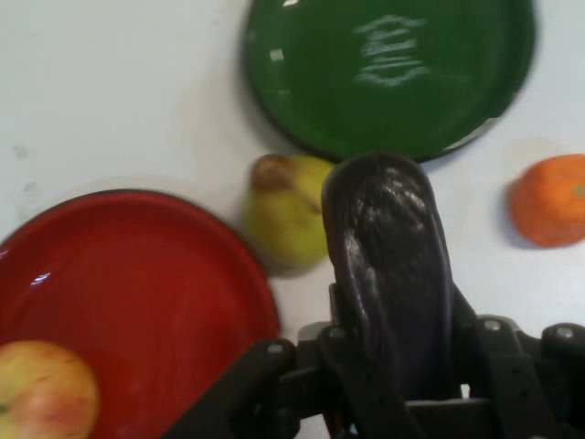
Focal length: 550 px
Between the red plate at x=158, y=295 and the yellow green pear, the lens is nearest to the yellow green pear.
